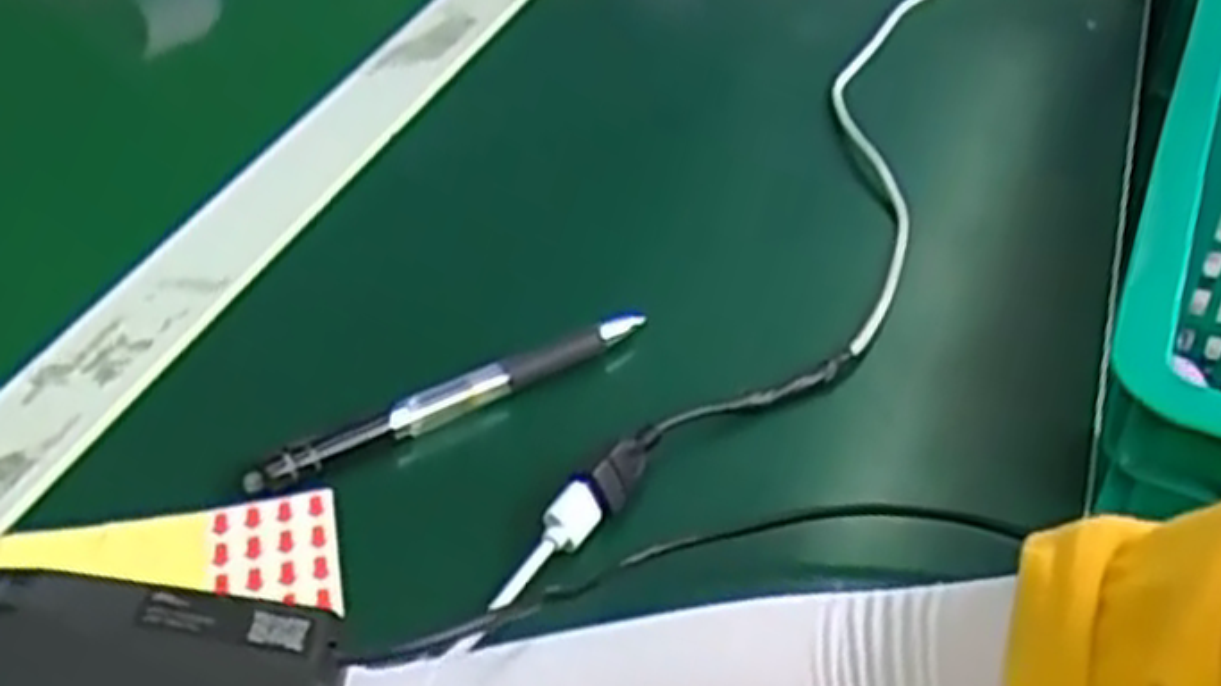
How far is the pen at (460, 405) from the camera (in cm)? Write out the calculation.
Opposite edges: (241, 488), (647, 319)
Physical span across the view ≈ 14.2 cm
Span in the image = √((647 - 241)² + (488 - 319)²) = 440 px
Focal length ≈ 1330 px
Depth = focal length · physical span / span in the image = 1330 · 14.2 / 440 = 42.9 cm
